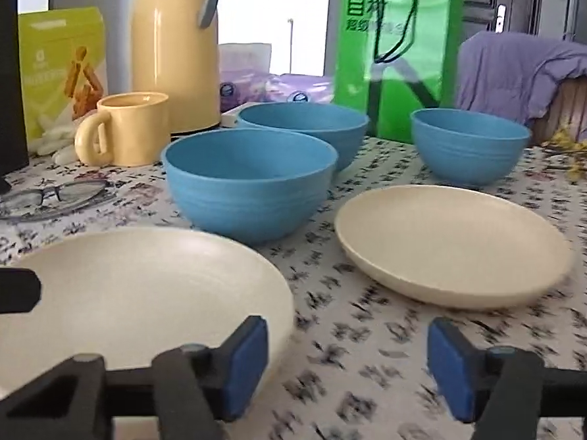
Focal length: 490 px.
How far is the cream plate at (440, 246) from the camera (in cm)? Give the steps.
Physical size ≈ 19.2 cm
Edges: (336, 229), (572, 266)
Size in the image = √((572 − 336)² + (266 − 229)²) = 239 px
Distance = focal length × physical size / size in the image = 490 × 19.2 / 239 = 39.4 cm
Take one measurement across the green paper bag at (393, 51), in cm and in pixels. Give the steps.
Physical size ≈ 18.5 cm
Edges: (337, 46), (456, 57)
Size in the image = √((456 − 337)² + (57 − 46)²) = 120 px
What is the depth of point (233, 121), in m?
0.748
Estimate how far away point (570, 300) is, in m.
0.359
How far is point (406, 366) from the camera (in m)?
0.284
